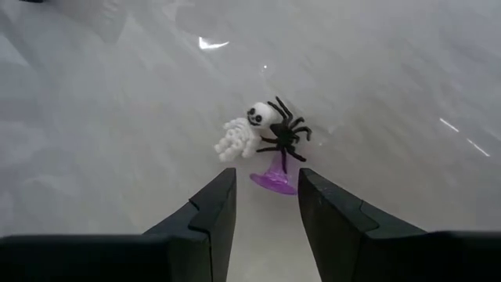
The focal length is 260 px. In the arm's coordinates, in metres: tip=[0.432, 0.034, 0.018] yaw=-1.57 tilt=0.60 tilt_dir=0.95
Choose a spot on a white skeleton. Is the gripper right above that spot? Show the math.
White skeleton: at (244, 134)
Spot straight below the gripper: (284, 179)
Offset right in the image: about -0.017 m
Offset up in the image: about 0.021 m
Image right, in the arm's axes = (cos(yaw), sin(yaw)) = (cos(-1.57), sin(-1.57)) = (0.001, -1.000)
Image up, in the arm's axes = (-sin(yaw), cos(yaw)) = (1.000, 0.001)
Move = offset right * image right + offset up * image up = -0.017 * (0.001, -1.000) + 0.021 * (1.000, 0.001) = (0.021, 0.017) m
Goal = tip + move = (0.432, 0.034) + (0.021, 0.017) = (0.453, 0.051) m
Distance to move = sqrt(0.021^2 + 0.017^2) = 0.027 m
Lined up (within 0.02 m)? 0.027 >= 0.02, so no
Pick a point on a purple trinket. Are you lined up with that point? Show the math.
Purple trinket: at (275, 175)
Spot straight below the gripper: (284, 179)
Offset right in the image: about -0.005 m
Offset up in the image: about 0.001 m
Image right, in the arm's axes = (cos(yaw), sin(yaw)) = (cos(-1.57), sin(-1.57)) = (0.001, -1.000)
Image up, in the arm's axes = (-sin(yaw), cos(yaw)) = (1.000, 0.001)
Move = offset right * image right + offset up * image up = -0.005 * (0.001, -1.000) + 0.001 * (1.000, 0.001) = (0.001, 0.005) m
Goal = tip + move = (0.432, 0.034) + (0.001, 0.005) = (0.433, 0.039) m
Distance to move = sqrt(0.001^2 + 0.005^2) = 0.005 m
Lined up (within 0.02 m)? 0.005 < 0.02, so yes
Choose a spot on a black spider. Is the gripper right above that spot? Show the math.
Black spider: at (283, 135)
Spot straight below the gripper: (284, 179)
Offset right in the image: about 0.000 m
Offset up in the image: about 0.021 m
Image right, in the arm's axes = (cos(yaw), sin(yaw)) = (cos(-1.57), sin(-1.57)) = (0.001, -1.000)
Image up, in the arm's axes = (-sin(yaw), cos(yaw)) = (1.000, 0.001)
Move = offset right * image right + offset up * image up = 0.000 * (0.001, -1.000) + 0.021 * (1.000, 0.001) = (0.021, 0.000) m
Goal = tip + move = (0.432, 0.034) + (0.021, 0.000) = (0.453, 0.034) m
Distance to move = sqrt(0.021^2 + 0.000^2) = 0.021 m
Lined up (within 0.02 m)? 0.021 >= 0.02, so no
